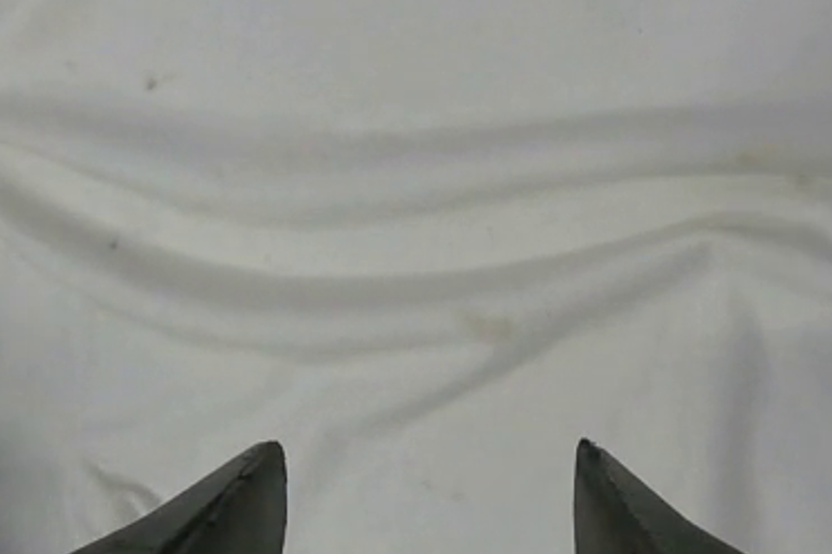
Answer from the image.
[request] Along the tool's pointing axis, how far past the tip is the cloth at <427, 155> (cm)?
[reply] 12.4cm ahead.
